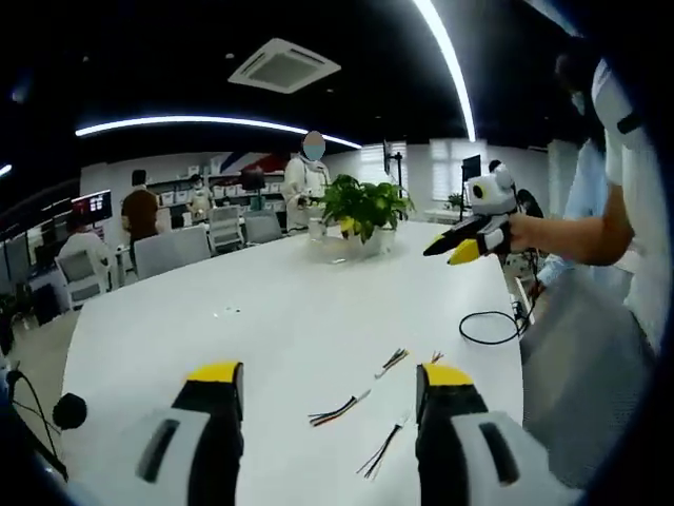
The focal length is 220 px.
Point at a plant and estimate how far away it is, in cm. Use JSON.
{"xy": [363, 206], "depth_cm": 78.2}
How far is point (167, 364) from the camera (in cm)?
28.1
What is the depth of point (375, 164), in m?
5.449
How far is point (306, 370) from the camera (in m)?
0.306
